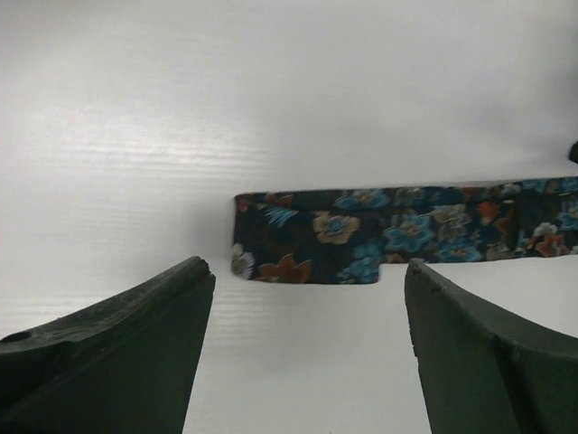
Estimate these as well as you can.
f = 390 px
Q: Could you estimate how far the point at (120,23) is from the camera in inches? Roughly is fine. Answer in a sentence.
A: The point at (120,23) lies at roughly 9 inches from the camera.
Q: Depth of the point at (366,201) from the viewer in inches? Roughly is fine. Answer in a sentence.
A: The point at (366,201) is at a depth of 11 inches.
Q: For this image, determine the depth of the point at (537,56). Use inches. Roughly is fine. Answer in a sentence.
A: The point at (537,56) has a depth from the camera of 12 inches.
